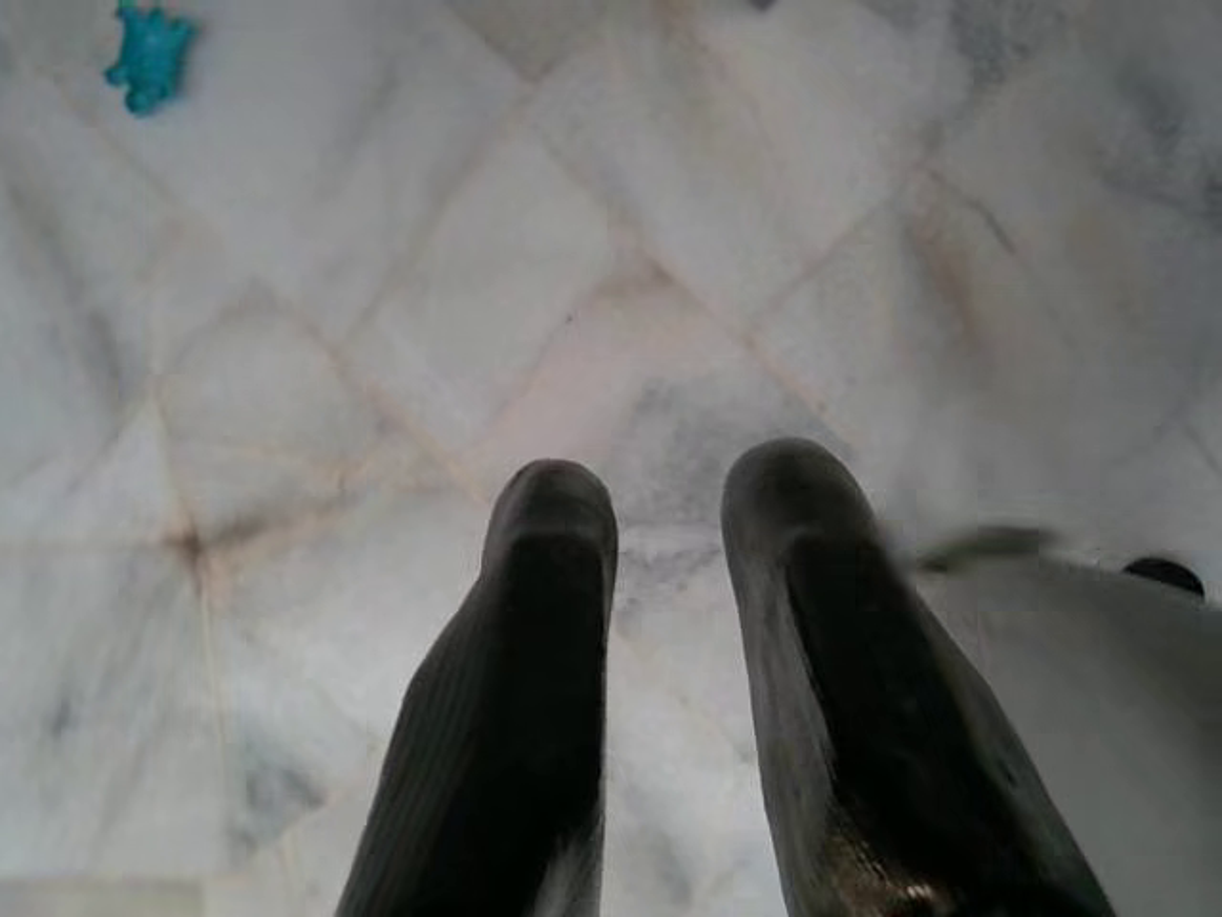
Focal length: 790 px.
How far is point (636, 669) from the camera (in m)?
0.694
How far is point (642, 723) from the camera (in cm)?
69.6
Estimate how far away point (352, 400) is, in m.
0.704
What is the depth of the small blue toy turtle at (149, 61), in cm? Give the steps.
True span ≈ 6.3 cm
Opposite edges: (120, 53), (183, 70)
Span in the image = √((183 - 120)² + (70 - 53)²) = 65 px
Distance = focal length × true span / span in the image = 790 × 6.3 / 65 = 76.6 cm
